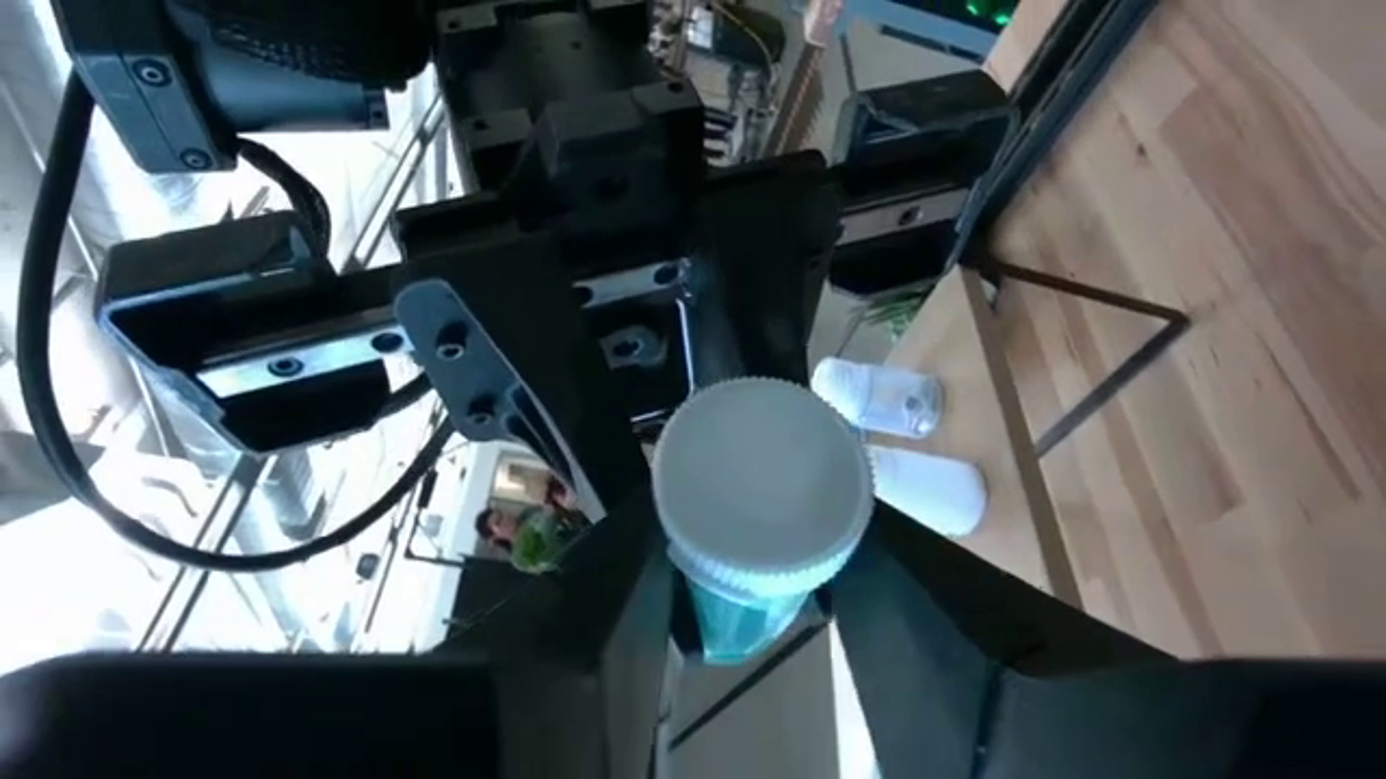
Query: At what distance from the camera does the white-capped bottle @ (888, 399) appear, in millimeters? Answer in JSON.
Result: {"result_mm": 359}
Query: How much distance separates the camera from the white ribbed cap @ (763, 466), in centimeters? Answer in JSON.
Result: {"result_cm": 8.9}
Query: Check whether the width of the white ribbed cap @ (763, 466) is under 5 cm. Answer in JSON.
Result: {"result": true}
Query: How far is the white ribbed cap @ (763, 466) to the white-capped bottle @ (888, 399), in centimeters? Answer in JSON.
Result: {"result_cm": 28.5}
